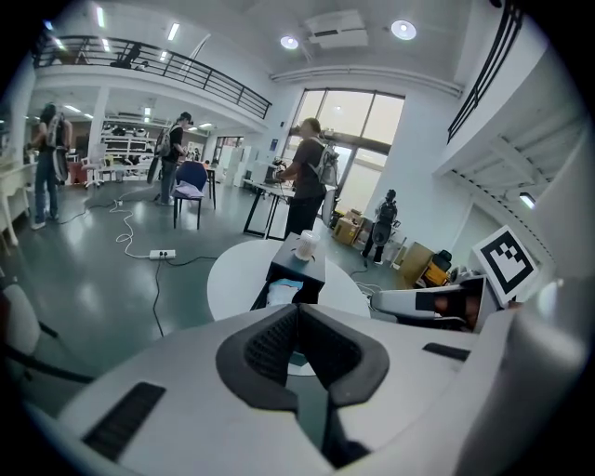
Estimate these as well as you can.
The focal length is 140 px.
Measured from the camera, the box seen at 299,269 is 0.38 m away.
The scene depth at the surface at 417,257 is 2.90 m.
The photo places the surface at 401,130 at a depth of 2.72 m.
The surface at 242,145 appears at a camera distance of 5.33 m.
